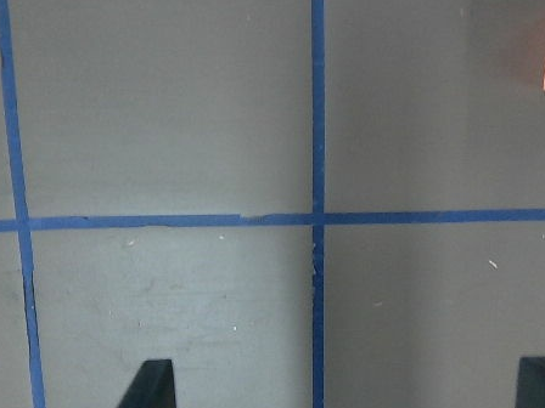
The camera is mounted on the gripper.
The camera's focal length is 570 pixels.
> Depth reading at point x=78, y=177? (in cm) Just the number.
46.5
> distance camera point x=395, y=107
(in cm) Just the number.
45.3
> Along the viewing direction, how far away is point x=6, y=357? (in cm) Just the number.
48.7
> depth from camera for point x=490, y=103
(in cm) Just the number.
45.1
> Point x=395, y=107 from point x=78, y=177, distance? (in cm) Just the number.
26.0
